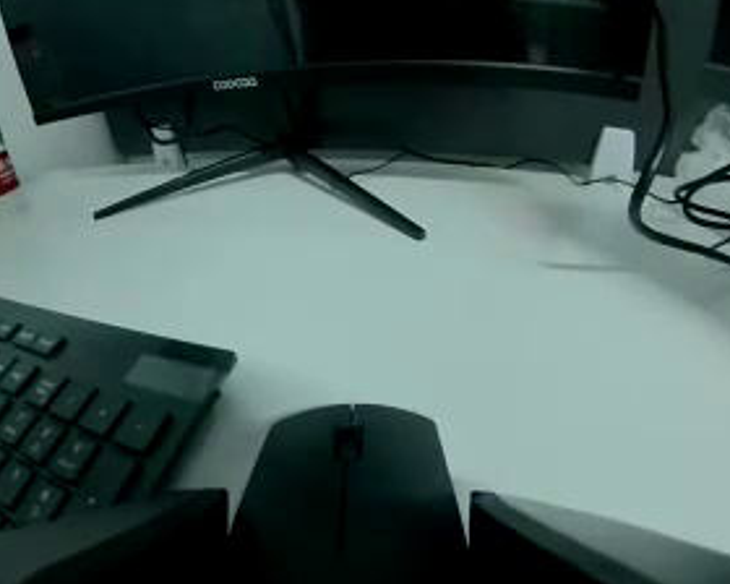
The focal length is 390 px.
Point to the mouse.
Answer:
(353, 580)

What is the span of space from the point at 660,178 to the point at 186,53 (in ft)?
1.519

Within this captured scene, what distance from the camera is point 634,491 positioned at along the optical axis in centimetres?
11.4

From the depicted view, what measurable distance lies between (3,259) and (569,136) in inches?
22.00

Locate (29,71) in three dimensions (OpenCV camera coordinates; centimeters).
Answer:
(-38.2, -26.0, 33.6)

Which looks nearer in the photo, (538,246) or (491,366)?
(491,366)

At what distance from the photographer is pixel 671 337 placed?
0.174m

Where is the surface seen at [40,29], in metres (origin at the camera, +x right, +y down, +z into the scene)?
(-0.339, -0.283, 0.300)

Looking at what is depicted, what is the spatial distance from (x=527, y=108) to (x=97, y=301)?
1.308ft

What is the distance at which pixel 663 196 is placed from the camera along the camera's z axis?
318 millimetres

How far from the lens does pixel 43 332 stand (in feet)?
0.542

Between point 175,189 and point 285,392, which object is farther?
point 175,189

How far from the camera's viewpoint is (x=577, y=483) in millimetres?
120

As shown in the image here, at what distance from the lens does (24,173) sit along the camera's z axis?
56.2 cm

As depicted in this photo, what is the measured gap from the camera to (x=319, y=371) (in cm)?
17.1

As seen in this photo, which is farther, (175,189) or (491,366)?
(175,189)

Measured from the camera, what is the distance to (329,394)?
160 mm

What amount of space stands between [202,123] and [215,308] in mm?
342
